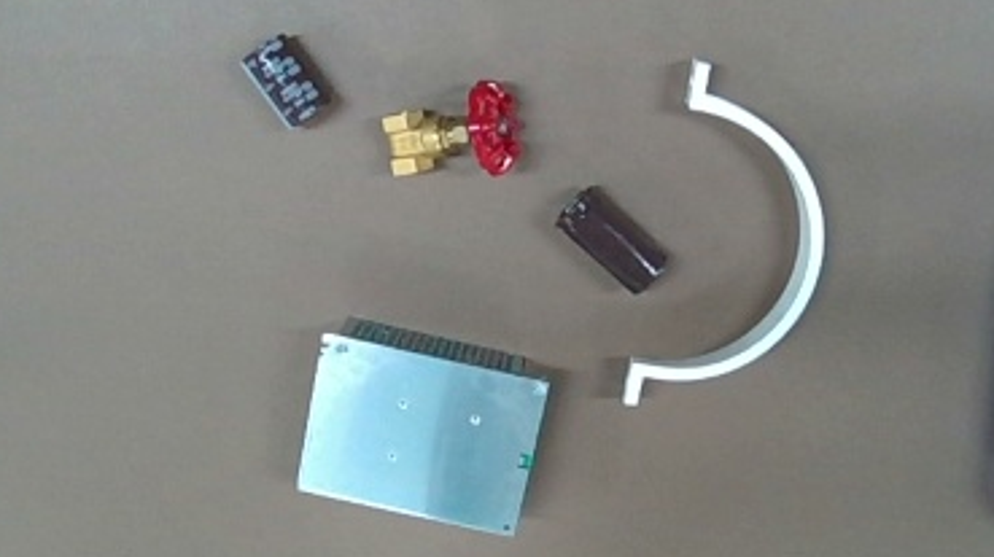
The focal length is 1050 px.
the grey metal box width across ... 5.1 inches
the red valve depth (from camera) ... 21.7 inches
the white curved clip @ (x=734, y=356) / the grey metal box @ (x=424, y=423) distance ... 7.1 inches
